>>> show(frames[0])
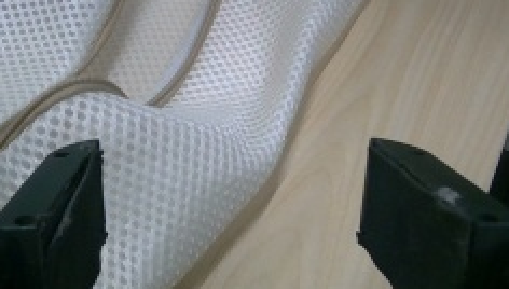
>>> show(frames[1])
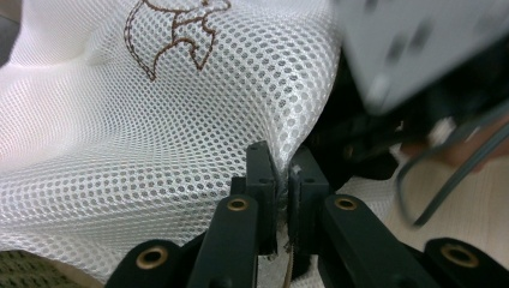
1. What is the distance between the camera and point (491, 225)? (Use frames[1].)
8.0 inches
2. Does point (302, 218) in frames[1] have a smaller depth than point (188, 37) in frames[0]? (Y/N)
Y
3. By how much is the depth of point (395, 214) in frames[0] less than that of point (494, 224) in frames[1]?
4.6 inches
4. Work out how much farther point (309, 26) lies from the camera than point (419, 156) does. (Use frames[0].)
5.2 inches
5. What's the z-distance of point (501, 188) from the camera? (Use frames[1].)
8.5 inches
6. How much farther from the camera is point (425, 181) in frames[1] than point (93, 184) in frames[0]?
5.3 inches
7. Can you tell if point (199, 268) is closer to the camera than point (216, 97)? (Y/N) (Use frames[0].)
Y
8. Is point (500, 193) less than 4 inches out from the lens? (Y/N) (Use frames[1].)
N
